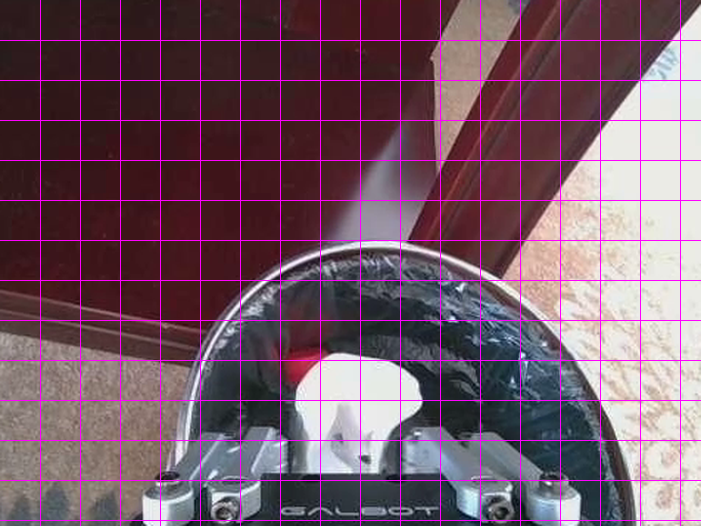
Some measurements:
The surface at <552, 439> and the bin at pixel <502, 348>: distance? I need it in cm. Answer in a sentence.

Measured point to point, the surface at <552, 439> and the bin at pixel <502, 348> are 5.5 centimeters apart.

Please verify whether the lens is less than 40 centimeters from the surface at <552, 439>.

yep

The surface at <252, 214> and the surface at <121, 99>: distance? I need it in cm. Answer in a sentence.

The vector from the surface at <252, 214> to the surface at <121, 99> has a length of 18.5 centimeters.

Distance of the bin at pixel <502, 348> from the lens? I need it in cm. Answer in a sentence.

The camera is separated from the bin at pixel <502, 348> by 32.8 centimeters.

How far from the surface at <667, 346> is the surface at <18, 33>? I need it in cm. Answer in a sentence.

Measured in 3D, the distance from the surface at <18, 33> to the surface at <667, 346> is 79.9 centimeters.

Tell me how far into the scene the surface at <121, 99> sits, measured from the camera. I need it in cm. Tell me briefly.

The camera depth at the surface at <121, 99> is 57.6 centimeters.

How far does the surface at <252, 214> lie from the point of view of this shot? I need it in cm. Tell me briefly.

The depth of the surface at <252, 214> is 55.0 centimeters.

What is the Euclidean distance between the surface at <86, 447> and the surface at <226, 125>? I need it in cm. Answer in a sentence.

As the crow flies, the surface at <86, 447> to the surface at <226, 125> is 34.2 centimeters.

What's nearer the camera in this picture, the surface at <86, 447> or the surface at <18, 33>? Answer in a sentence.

In the comparison between the surface at <86, 447> and the surface at <18, 33>, the closer to the camera is the surface at <86, 447>.

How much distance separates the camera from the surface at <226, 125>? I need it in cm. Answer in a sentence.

The range from the camera to the surface at <226, 125> is 60.2 centimeters.

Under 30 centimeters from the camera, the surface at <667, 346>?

nope

